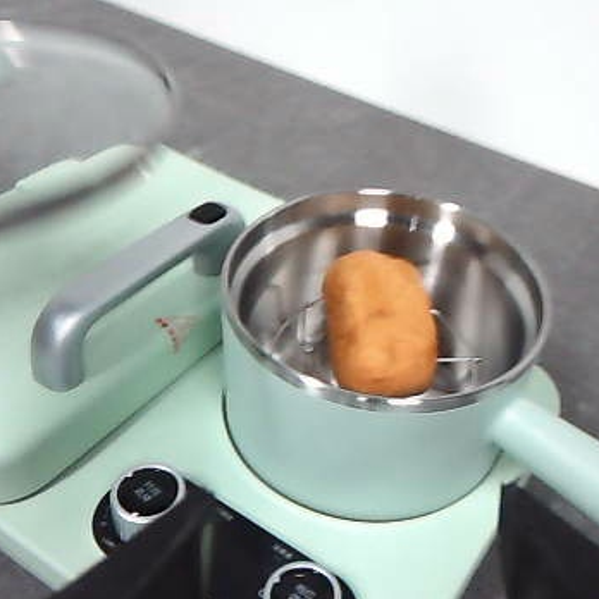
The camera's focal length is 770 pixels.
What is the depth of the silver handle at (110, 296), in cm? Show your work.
True span ≈ 12.8 cm
Endpoints: (32, 370), (210, 202)
Span in pixels = √((210 − 32)² + (370 − 202)²) = 245 px
Distance from the camera = focal length × true span / span in pixels = 770 × 12.8 / 245 = 40.2 cm
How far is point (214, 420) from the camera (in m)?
0.407
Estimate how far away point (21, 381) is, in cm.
36.9
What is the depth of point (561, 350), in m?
0.560
